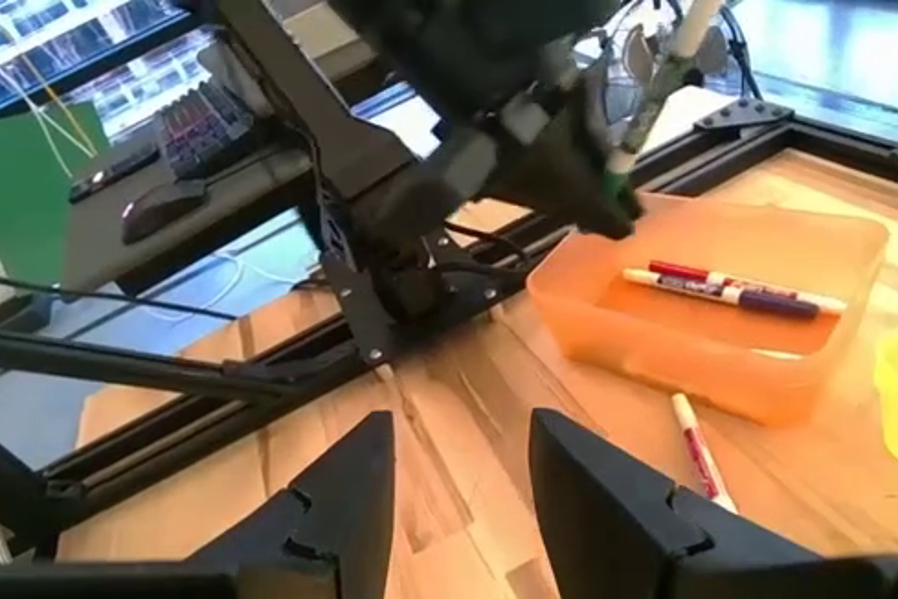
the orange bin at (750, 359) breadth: 19.1 centimetres
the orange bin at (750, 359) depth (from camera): 31.2 centimetres
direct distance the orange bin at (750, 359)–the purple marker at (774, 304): 11.3 centimetres
